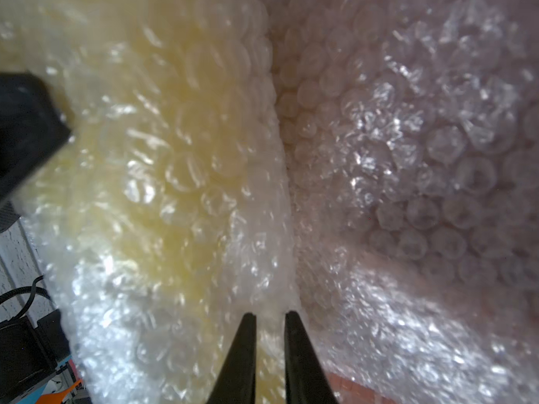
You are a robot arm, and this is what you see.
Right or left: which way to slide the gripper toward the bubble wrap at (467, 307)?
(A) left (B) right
B
